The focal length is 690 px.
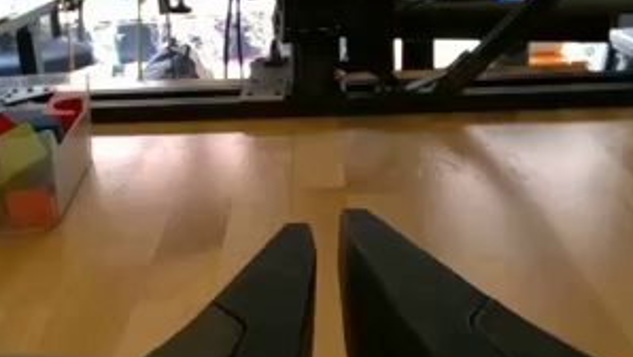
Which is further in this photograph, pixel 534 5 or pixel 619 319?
pixel 534 5

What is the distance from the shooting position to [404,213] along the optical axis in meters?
0.542

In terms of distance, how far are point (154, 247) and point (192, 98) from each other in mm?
315

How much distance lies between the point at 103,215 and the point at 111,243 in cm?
4.9

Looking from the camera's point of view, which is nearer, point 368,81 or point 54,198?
point 54,198

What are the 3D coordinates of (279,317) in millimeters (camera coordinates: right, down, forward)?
(-4, 14, 70)

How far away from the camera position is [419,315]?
7.3 centimetres

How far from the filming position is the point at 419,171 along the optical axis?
2.017 ft

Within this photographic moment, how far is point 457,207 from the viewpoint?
0.552 meters

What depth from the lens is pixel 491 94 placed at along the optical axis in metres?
0.759

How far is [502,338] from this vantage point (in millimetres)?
68

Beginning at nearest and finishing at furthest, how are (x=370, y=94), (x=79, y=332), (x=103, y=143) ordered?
(x=79, y=332), (x=103, y=143), (x=370, y=94)

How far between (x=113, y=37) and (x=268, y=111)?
2854mm

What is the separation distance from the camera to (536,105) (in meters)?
0.762

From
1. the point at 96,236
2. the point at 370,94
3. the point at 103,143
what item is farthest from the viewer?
the point at 370,94

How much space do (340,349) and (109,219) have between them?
0.242 meters

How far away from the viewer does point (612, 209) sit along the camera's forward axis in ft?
1.784

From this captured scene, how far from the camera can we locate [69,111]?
1.979ft

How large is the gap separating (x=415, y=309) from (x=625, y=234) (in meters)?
0.476

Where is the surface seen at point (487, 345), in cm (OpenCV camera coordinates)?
(1.5, 1.5, 6.6)

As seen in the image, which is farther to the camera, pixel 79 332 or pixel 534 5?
pixel 534 5

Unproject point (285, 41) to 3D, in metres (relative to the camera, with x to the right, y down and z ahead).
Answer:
(-0.035, -0.149, 0.739)

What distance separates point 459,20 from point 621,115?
0.970ft
